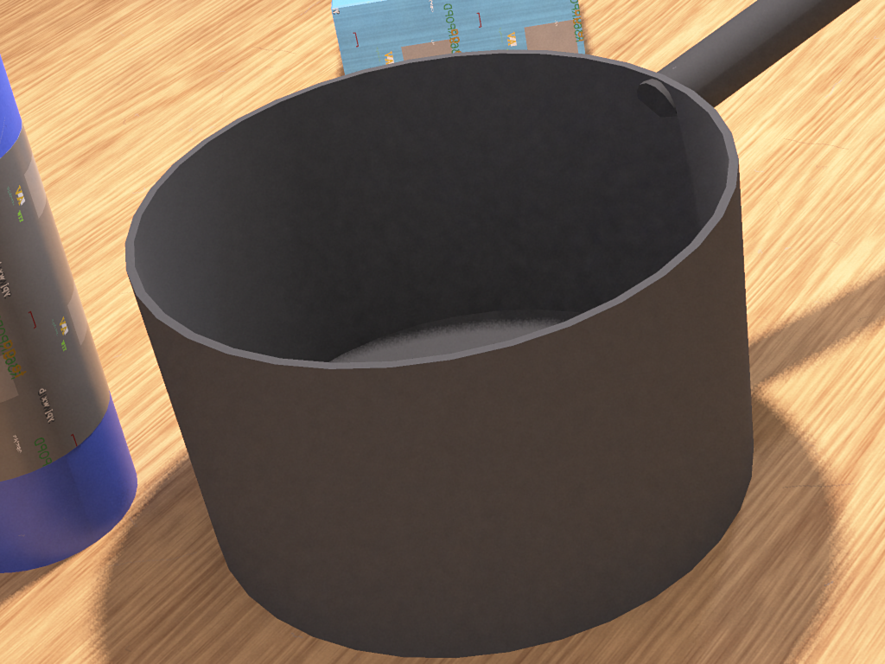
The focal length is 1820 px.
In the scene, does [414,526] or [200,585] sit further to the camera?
[200,585]

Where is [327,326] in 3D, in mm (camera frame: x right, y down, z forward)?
(-45, -2, 709)

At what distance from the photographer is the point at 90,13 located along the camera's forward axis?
1070mm

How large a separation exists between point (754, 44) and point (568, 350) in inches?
6.95

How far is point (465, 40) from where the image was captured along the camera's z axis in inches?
34.19

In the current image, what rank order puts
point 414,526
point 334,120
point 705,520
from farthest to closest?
point 334,120 → point 705,520 → point 414,526

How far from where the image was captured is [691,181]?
63.2 centimetres

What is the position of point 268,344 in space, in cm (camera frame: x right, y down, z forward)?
(-6.6, 0.5, 69.0)

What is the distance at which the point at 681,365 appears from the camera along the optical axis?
545 mm

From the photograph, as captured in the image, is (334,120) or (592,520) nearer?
(592,520)

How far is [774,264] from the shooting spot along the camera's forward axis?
72.9 centimetres

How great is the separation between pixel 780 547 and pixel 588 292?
0.15m

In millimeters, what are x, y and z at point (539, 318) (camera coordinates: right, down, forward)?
(38, -5, 717)

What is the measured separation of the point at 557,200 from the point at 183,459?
0.564 feet

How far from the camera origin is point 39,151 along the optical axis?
926mm

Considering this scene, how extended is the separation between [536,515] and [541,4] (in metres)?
0.38

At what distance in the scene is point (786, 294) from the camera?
2.329 ft

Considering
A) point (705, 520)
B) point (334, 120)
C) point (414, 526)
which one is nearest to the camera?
point (414, 526)

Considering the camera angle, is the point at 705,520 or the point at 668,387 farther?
the point at 705,520

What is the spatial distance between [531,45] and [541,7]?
20 mm

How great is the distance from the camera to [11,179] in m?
0.58

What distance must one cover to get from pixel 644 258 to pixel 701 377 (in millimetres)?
130

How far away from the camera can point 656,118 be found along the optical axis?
2.090ft
